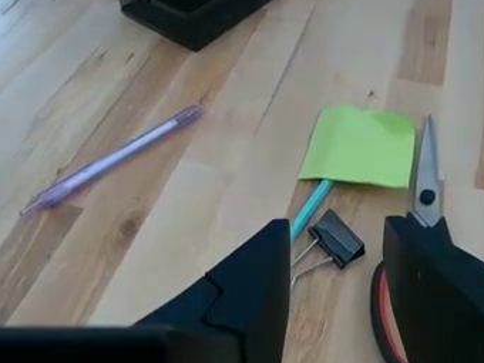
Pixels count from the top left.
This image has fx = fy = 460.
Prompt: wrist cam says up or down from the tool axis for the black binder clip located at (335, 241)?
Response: down

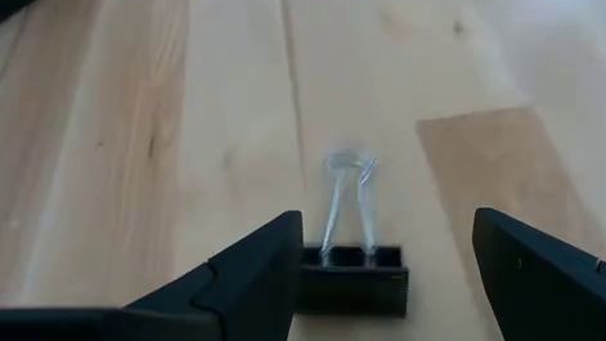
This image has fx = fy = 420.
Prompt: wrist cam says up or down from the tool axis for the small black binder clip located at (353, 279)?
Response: down

